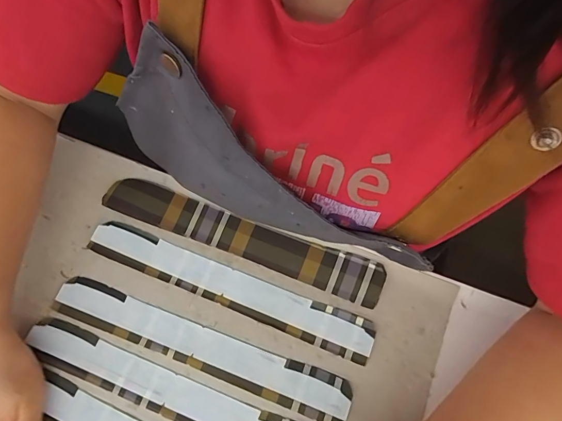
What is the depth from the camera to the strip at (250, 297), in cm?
32.7
